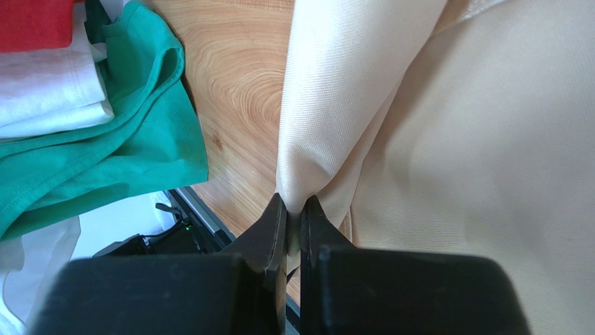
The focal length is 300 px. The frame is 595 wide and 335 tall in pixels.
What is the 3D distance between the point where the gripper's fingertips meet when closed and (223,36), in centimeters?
11.7

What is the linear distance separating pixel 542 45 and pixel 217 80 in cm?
19.1

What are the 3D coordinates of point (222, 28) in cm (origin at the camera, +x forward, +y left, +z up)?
(18.8, 4.5, 8.7)

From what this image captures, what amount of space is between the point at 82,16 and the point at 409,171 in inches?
13.07

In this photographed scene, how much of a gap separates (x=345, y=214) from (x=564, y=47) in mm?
107

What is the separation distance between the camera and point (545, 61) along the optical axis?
0.07m

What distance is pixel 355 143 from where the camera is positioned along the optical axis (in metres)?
0.12

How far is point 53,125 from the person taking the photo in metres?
0.24

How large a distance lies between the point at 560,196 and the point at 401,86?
5.7 centimetres

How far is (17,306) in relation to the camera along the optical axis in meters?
0.26

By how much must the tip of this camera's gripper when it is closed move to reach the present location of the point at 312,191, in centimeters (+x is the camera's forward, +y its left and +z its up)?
(-2.7, -0.8, 0.7)

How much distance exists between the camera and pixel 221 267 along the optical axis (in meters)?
0.03

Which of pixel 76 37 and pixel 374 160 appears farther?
pixel 76 37

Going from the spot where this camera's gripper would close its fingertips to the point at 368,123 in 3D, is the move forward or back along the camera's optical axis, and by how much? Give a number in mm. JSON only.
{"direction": "back", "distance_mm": 33}

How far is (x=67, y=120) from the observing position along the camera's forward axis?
0.785 ft

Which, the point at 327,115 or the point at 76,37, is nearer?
the point at 327,115

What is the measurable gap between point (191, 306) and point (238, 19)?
17.3 centimetres

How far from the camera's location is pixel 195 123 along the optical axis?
10.92 inches

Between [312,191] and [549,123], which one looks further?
[312,191]

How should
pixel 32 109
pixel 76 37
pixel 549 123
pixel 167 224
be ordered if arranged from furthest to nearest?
pixel 167 224 > pixel 76 37 > pixel 32 109 > pixel 549 123

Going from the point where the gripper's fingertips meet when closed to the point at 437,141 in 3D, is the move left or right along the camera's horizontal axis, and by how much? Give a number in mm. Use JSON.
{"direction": "right", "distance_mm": 51}

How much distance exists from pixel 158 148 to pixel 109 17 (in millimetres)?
165

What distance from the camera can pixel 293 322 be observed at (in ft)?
0.92

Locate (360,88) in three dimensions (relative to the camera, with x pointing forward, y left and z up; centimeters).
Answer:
(9.9, -2.2, 2.6)

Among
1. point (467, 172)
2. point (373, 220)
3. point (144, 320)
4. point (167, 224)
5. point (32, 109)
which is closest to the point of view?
point (144, 320)

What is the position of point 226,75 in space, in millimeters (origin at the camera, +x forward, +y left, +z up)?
(206, 46, 63)

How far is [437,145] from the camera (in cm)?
10.5
